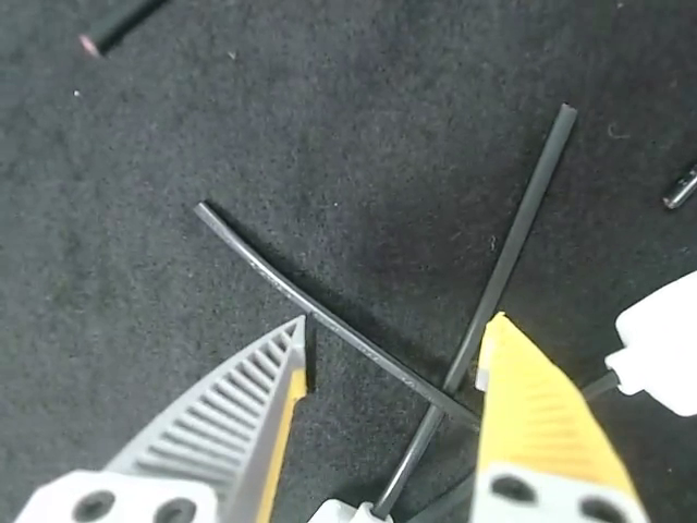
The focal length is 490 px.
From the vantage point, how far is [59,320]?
153mm

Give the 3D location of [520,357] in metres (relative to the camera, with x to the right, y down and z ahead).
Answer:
(0.039, 0.022, 0.106)

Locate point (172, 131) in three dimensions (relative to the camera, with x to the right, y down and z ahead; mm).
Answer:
(-45, -34, 137)

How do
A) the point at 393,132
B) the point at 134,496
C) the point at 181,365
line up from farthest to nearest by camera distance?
the point at 181,365, the point at 393,132, the point at 134,496

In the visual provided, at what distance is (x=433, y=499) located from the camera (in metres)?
0.16

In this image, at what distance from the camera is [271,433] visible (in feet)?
0.31

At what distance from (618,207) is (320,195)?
0.08 meters

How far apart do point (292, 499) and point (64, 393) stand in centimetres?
8.1

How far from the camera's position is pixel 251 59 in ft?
0.43

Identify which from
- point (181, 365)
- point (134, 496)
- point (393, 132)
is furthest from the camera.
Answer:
point (181, 365)

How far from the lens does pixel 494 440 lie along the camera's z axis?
0.08 m

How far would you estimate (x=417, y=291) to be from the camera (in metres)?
0.14

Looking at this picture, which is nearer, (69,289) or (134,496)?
(134,496)

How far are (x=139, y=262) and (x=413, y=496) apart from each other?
113 mm

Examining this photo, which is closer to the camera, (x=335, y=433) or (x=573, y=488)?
(x=573, y=488)

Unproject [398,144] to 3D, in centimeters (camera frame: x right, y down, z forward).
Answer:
(1.7, -3.0, 13.5)

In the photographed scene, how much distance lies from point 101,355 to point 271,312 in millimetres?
56

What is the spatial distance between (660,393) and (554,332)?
30 mm

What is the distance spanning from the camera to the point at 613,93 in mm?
129

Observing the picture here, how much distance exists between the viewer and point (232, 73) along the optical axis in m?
0.13

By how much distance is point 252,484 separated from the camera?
0.08 meters

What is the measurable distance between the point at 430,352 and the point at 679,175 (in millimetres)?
83

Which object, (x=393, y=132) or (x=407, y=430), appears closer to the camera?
(x=393, y=132)
